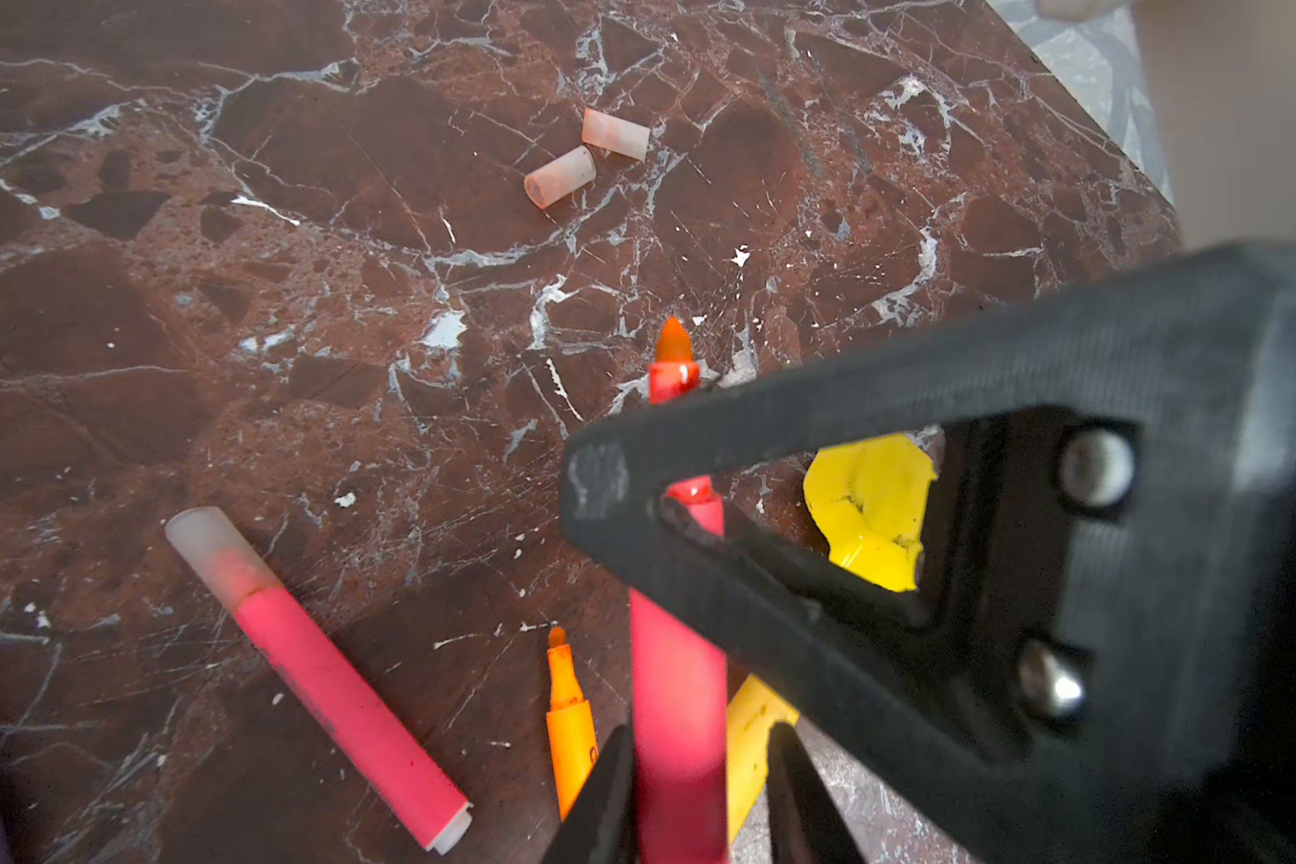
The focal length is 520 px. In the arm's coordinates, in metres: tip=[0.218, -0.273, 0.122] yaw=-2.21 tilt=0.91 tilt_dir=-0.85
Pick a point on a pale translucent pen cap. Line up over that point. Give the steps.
Pale translucent pen cap: pixel (205, 534)
Where the gripper would land: (700, 757)
Gap right in the image ≈ -0.141 m
Gap up in the image ≈ 0.057 m
Image right, in the arm's axes = (cos(yaw), sin(yaw)) = (cos(-2.21), sin(-2.21)) = (-0.597, -0.803)
Image up, in the arm's axes = (-sin(yaw), cos(yaw)) = (0.803, -0.597)
Move = gap right * image right + gap up * image up = -0.141 * (-0.597, -0.803) + 0.057 * (0.803, -0.597) = (0.130, 0.079) m
Goal = tip + move = (0.218, -0.273) + (0.130, 0.079) = (0.348, -0.194) m
Length of the move = sqrt(0.130^2 + 0.079^2) = 0.152 m
Lined up before the move (within 0.02 m)? 0.152 >= 0.02, so no
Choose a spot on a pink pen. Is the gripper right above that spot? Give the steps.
Pink pen: pixel (431, 808)
Where the gripper would land: (700, 757)
Gap right in the image ≈ -0.058 m
Gap up in the image ≈ -0.019 m
Image right, in the arm's axes = (cos(yaw), sin(yaw)) = (cos(-2.21), sin(-2.21)) = (-0.597, -0.803)
Image up, in the arm's axes = (-sin(yaw), cos(yaw)) = (0.803, -0.597)
Move = gap right * image right + gap up * image up = -0.058 * (-0.597, -0.803) + (-0.019) * (0.803, -0.597) = (0.019, 0.058) m
Goal = tip + move = (0.218, -0.273) + (0.019, 0.058) = (0.237, -0.215) m
Length of the move = sqrt(0.019^2 + 0.058^2) = 0.061 m
Lined up (within 0.02 m)? 0.061 >= 0.02, so no
